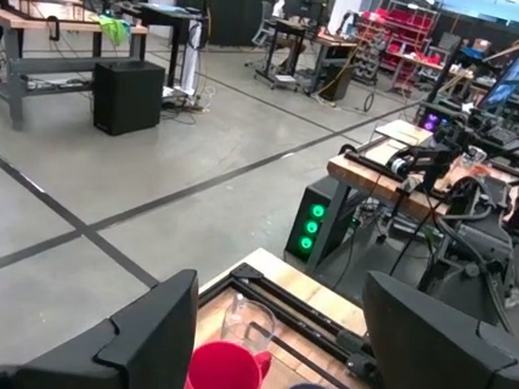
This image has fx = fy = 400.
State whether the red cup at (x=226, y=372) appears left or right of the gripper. Left, as far as I can tell.
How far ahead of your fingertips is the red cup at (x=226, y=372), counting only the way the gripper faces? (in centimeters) Around 29.3 cm to go.
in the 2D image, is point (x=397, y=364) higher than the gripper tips No.
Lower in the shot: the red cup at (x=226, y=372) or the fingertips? The red cup at (x=226, y=372) is lower in the shot.
